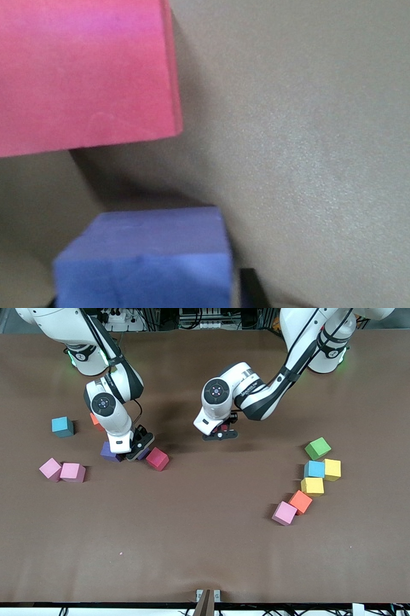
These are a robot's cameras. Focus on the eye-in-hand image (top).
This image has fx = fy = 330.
What distance is the purple block near (144, 290) from the camera at?
4.1 inches
How far back from the lens is the spot at (348, 162)?
6.5 inches
Which of the spot at (102, 235) or the spot at (100, 159) is the shorter distance from the camera?
the spot at (102, 235)
Check whether the distance from the camera to the spot at (129, 31) exceeds 8 inches.
no
Tell me how far it is between the purple block near (144, 290) and the spot at (129, 31).
3.2 inches
What is the distance between the spot at (102, 235) and the spot at (348, 162), measured point to point?
4.7 inches
